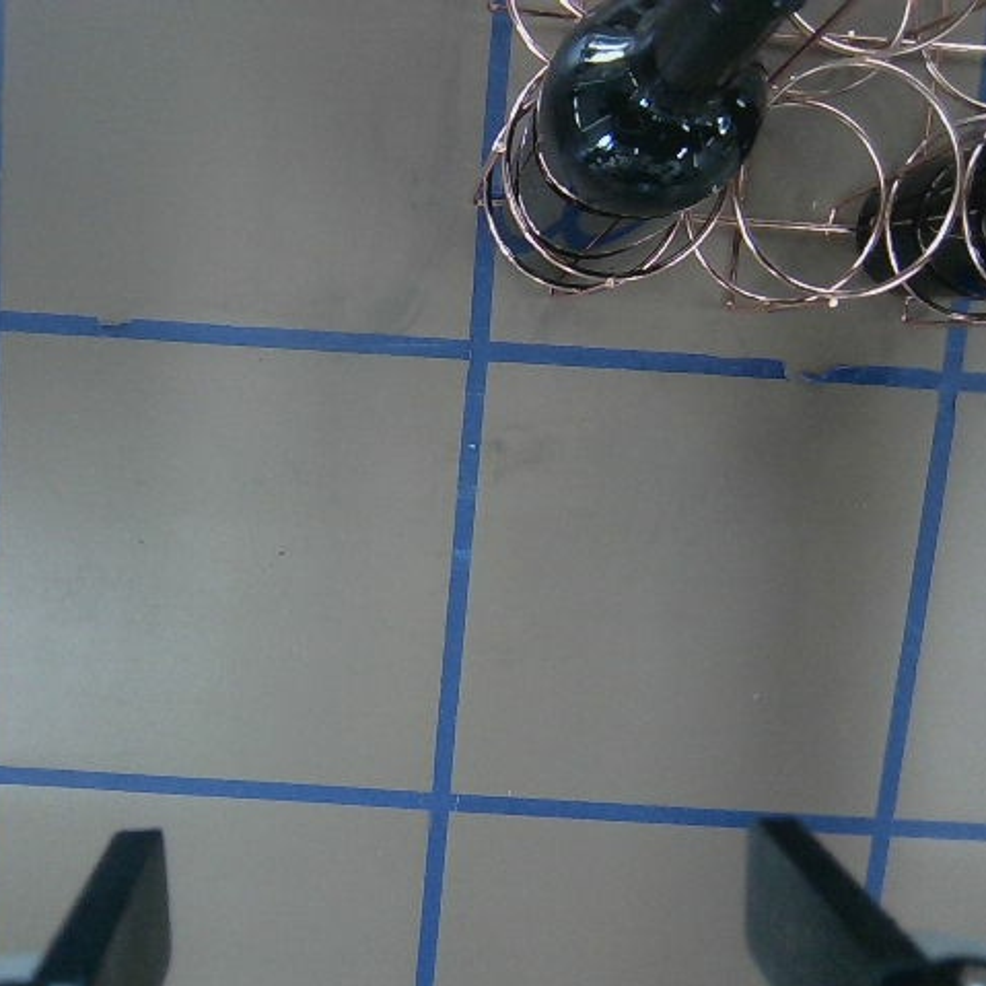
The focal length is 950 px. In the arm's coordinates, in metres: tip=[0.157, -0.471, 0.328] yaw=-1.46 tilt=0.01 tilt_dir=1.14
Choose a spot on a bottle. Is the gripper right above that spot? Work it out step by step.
Bottle: pixel (655, 87)
Spot straight below the gripper: (412, 553)
Error right in the picture ≈ 0.068 m
Error up in the picture ≈ 0.166 m
Picture right, in the arm's axes = (cos(yaw), sin(yaw)) = (cos(-1.46), sin(-1.46)) = (0.111, -0.994)
Picture up, in the arm's axes = (-sin(yaw), cos(yaw)) = (0.994, 0.111)
Move = error right · picture right + error up · picture up = 0.068 · (0.111, -0.994) + 0.166 · (0.994, 0.111) = (0.173, -0.049) m
Target = tip + move = (0.157, -0.471) + (0.173, -0.049) = (0.330, -0.520) m
Distance to move = √(0.173² + (-0.049)²) = 0.180 m
Lined up (within 0.02 m)? 0.180 ≥ 0.02, so no
